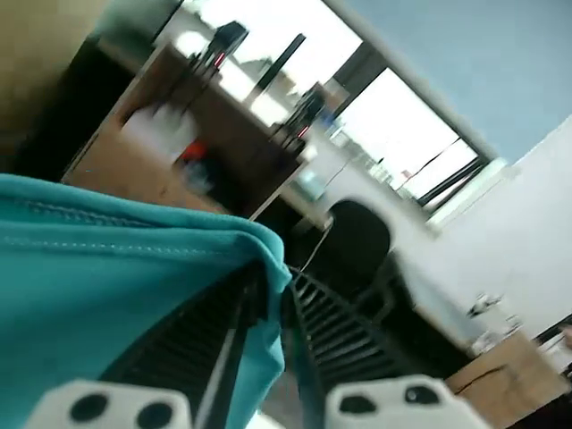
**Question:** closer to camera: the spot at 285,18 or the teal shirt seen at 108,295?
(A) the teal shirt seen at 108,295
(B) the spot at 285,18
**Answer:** A

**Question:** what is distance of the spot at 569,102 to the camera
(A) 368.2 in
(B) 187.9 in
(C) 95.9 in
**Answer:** C

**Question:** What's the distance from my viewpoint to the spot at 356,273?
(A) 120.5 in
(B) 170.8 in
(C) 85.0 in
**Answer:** C

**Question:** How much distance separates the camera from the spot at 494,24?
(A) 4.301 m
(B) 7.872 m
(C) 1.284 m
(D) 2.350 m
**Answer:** D

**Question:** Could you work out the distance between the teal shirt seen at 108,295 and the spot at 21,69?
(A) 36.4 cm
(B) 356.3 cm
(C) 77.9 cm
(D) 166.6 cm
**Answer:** D

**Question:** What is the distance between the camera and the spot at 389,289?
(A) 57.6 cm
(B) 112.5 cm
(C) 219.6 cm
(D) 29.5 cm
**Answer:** C

